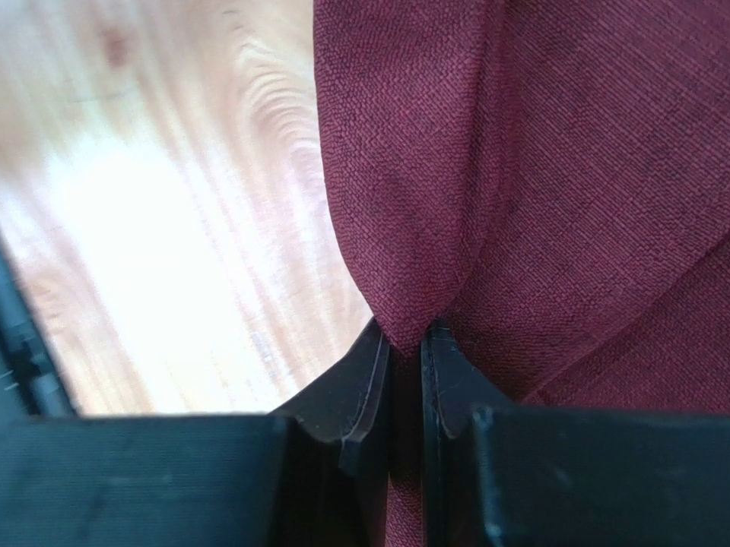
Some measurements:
Does the point at <390, 82> lie beyond 20 cm of the camera?
no
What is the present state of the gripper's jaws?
The jaws are closed around a portion of the fabric.
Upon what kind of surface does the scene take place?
A light wood-grain surface
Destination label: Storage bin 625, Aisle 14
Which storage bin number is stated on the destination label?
Storage bin 625
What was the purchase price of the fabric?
The photo cannot show its price.
